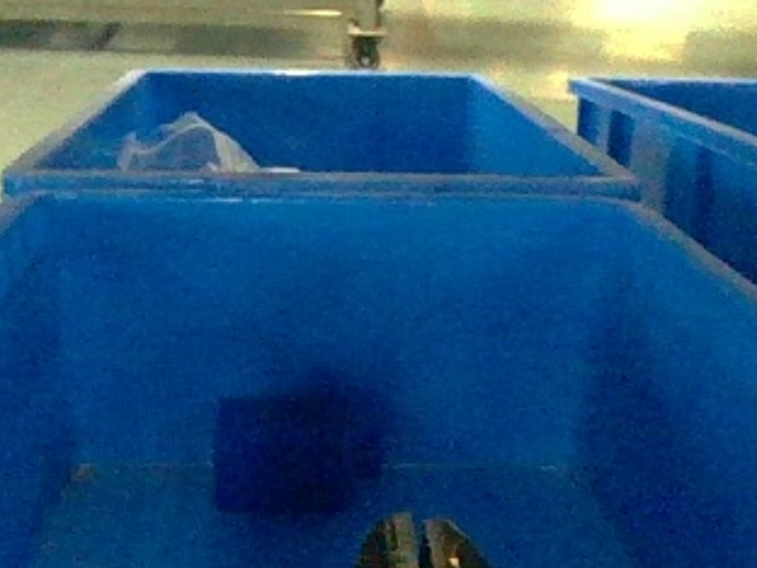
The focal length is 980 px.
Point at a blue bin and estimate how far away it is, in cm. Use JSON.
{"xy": [445, 149], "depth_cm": 96.8}
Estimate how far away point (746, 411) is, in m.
0.359
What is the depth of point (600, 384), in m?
0.514
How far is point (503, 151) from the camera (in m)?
0.808
